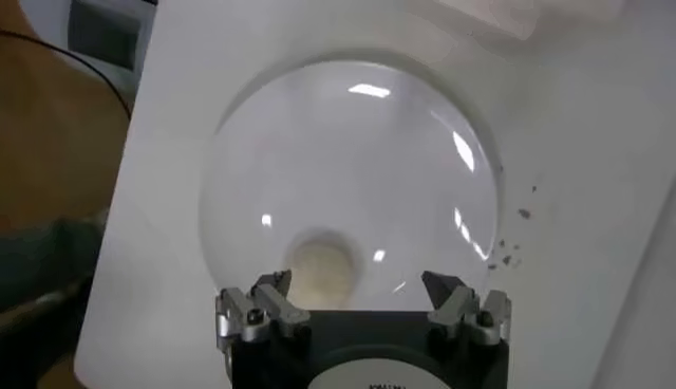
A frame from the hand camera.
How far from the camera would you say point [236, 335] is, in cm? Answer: 14.4
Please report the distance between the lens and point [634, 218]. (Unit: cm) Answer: 39.2
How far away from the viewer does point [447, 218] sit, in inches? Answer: 14.8
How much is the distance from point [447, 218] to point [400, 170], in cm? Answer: 7.3
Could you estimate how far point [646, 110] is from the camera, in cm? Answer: 37.7
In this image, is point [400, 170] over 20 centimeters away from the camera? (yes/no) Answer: yes
